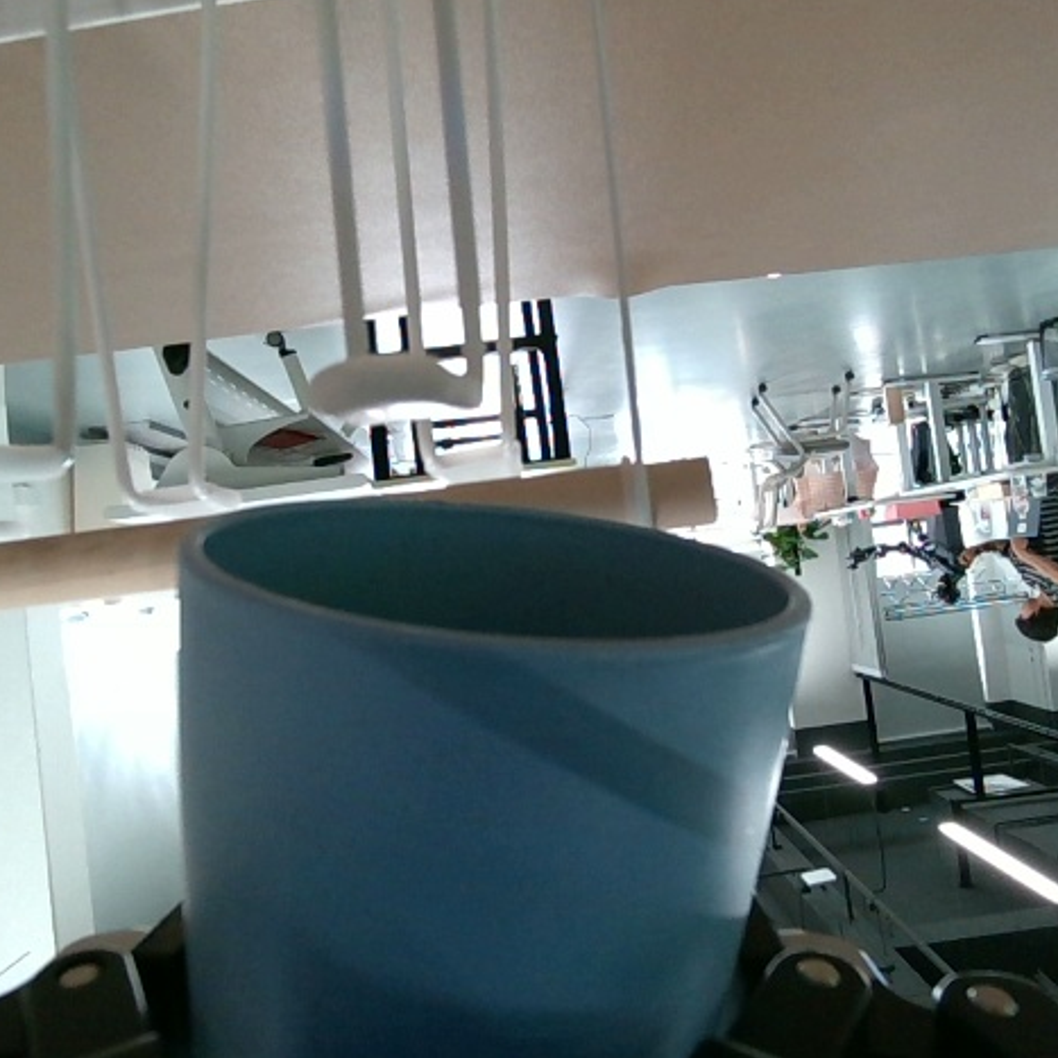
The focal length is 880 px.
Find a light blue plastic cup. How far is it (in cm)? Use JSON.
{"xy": [483, 735], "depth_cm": 7.3}
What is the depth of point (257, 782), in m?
0.081
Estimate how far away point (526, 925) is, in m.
0.078
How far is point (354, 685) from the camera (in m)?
0.074
